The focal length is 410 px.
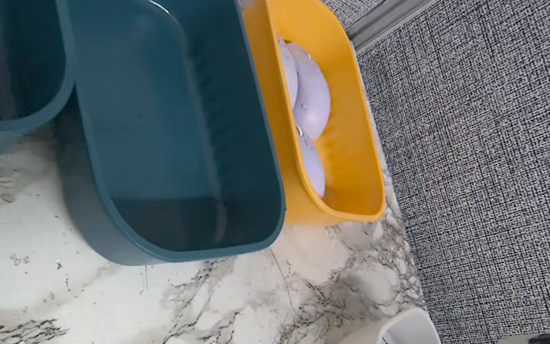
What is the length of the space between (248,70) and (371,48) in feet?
1.56

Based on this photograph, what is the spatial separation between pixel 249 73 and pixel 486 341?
0.56 meters

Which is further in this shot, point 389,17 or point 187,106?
point 389,17

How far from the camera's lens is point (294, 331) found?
1.241ft

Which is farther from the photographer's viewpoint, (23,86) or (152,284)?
(152,284)

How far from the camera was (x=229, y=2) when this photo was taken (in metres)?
0.36

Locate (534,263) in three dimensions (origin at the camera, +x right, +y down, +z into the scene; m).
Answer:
(0.368, 0.129, 0.619)

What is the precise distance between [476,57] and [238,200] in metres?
0.50

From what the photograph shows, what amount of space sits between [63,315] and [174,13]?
10.28 inches

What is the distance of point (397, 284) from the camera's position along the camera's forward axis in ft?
1.88

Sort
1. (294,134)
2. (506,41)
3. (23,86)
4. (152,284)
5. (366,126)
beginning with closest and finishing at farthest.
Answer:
(23,86), (152,284), (294,134), (366,126), (506,41)

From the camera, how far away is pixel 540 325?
608 millimetres

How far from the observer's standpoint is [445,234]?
68.8 cm

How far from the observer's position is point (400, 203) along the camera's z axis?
0.73 metres

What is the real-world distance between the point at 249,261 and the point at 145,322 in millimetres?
121

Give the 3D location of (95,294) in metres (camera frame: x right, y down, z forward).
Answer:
(-0.116, 0.074, 0.245)

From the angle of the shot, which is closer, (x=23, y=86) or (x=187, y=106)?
(x=23, y=86)

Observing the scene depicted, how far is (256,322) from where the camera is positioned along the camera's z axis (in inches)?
13.57

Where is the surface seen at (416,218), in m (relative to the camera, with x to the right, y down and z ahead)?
(0.234, 0.080, 0.716)

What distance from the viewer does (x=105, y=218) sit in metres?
0.21

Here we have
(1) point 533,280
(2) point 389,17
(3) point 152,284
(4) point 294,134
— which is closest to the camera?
(3) point 152,284

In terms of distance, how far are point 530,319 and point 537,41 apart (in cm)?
36.3

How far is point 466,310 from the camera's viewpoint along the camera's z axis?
663mm
